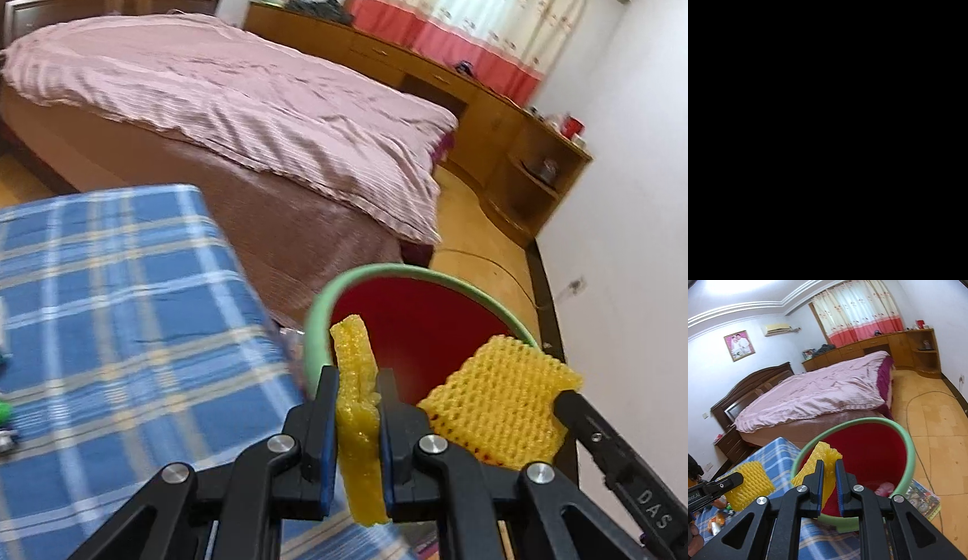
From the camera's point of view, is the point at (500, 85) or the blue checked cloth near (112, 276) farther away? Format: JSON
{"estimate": "point at (500, 85)"}
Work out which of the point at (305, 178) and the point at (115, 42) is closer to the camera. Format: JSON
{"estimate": "point at (305, 178)"}
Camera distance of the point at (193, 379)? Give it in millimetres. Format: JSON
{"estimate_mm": 217}
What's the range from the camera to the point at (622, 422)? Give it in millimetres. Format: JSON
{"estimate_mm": 741}
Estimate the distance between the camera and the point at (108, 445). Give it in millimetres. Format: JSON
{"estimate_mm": 159}
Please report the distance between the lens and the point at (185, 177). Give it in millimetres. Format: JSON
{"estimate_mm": 707}
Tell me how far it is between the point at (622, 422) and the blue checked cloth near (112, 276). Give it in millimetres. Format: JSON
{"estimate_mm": 1229}
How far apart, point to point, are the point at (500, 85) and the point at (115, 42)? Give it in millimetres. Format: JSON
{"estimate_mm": 2876}
